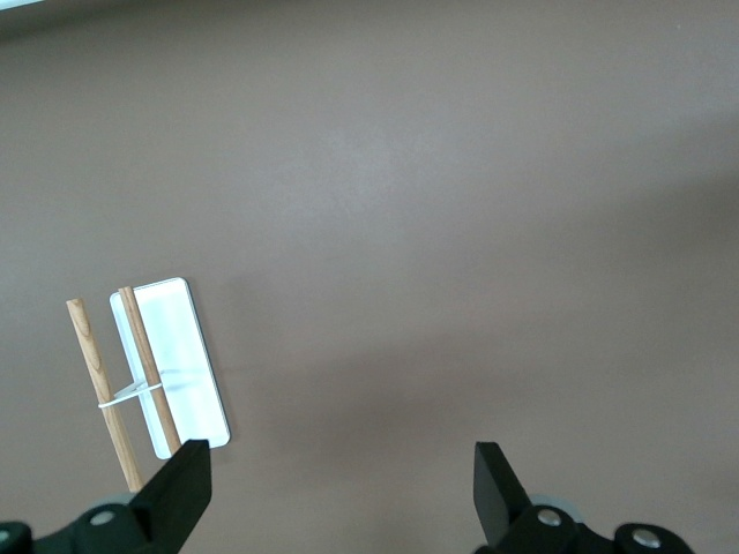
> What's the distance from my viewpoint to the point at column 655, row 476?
The point at column 655, row 476 lies at roughly 62.2 centimetres from the camera.
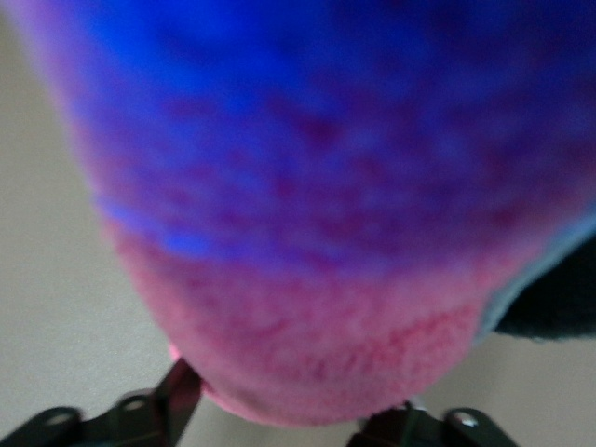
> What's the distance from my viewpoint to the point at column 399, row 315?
The point at column 399, row 315 lies at roughly 12.3 centimetres from the camera.
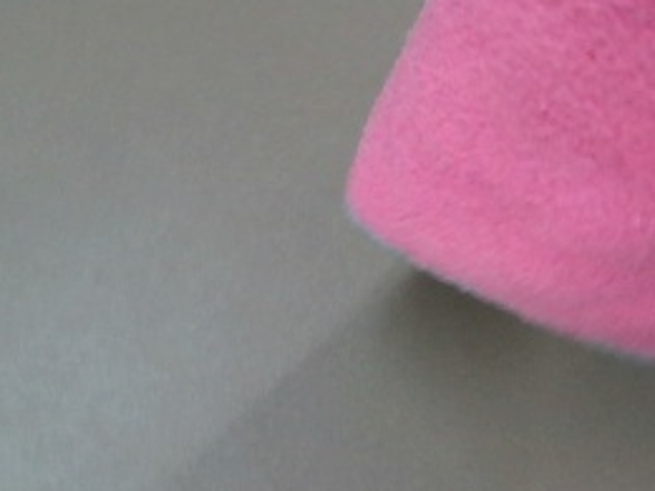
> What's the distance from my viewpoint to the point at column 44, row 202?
The point at column 44, row 202 lies at roughly 34.1 centimetres from the camera.
